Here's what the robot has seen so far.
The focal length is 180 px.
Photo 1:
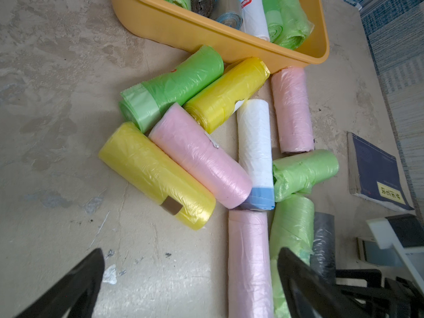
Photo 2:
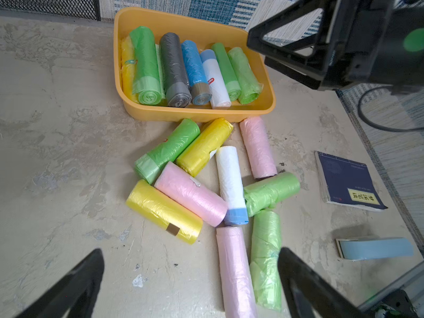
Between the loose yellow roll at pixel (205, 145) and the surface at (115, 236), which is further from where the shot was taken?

The loose yellow roll at pixel (205, 145)

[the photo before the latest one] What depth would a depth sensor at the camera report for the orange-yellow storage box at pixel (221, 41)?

22.8 cm

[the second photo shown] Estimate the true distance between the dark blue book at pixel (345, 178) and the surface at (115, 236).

57.3 cm

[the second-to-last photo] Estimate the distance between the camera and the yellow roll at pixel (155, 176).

16.8 cm

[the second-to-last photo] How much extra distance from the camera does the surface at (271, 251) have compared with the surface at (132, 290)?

7.2 cm

